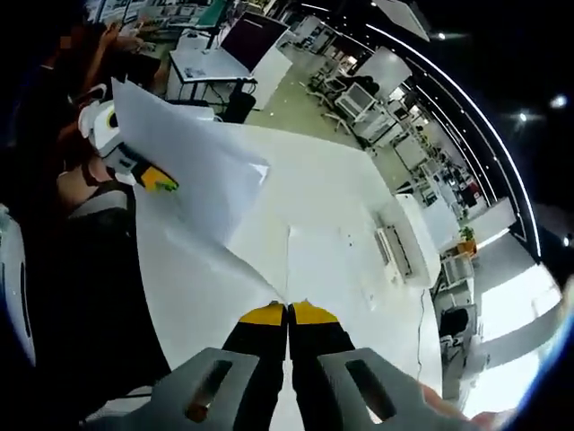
### Can you see the papers? Write 1 for yes and 0 for no.
1

